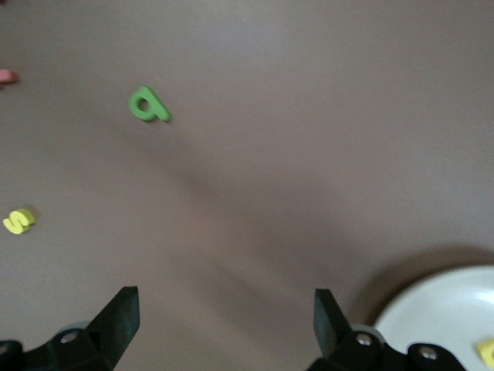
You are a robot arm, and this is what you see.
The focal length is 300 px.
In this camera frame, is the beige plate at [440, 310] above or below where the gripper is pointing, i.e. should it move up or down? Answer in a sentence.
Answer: Nudge it down.
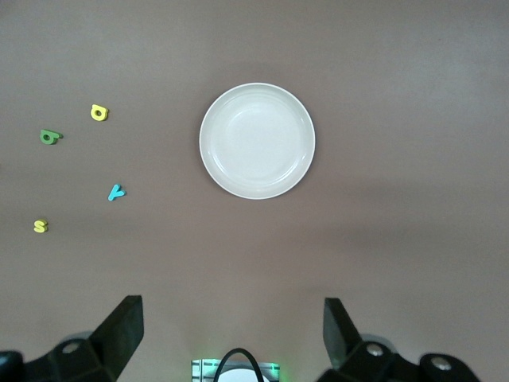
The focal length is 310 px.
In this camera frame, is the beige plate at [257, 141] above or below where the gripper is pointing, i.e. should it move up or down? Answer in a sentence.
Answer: Nudge it up.
